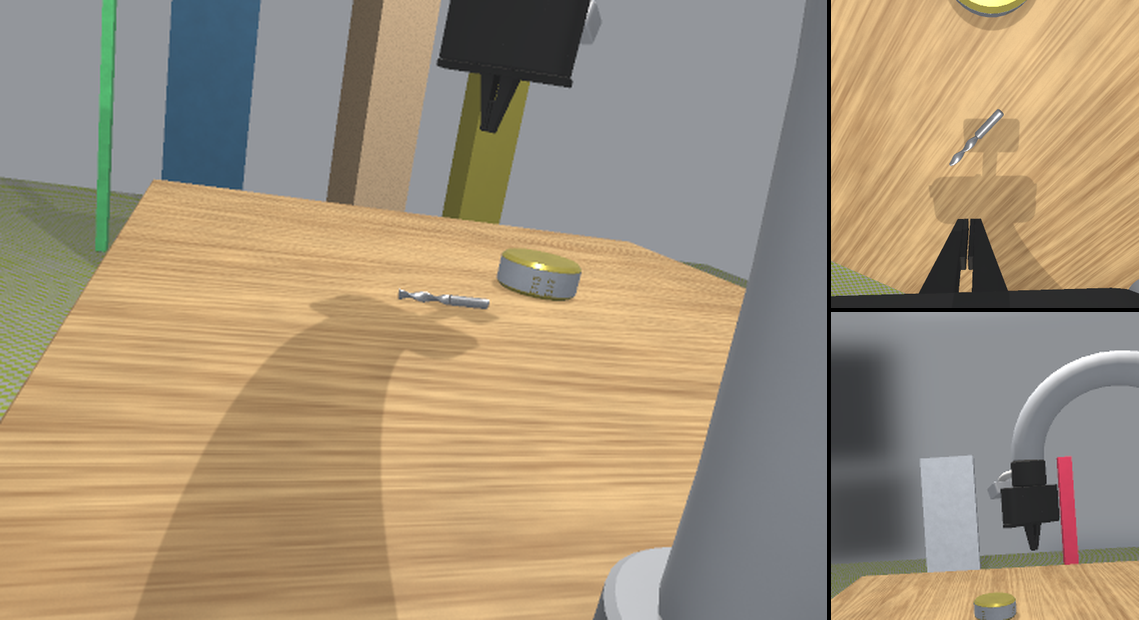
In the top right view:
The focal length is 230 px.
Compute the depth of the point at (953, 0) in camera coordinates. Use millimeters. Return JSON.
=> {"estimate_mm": 204}
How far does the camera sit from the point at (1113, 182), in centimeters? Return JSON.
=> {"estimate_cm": 28.1}
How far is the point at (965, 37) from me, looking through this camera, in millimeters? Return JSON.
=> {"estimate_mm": 216}
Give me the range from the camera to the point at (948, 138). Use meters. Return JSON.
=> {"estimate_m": 0.258}
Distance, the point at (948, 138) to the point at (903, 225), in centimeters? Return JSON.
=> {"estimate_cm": 14.2}
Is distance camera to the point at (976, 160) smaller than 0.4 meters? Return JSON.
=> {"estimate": true}
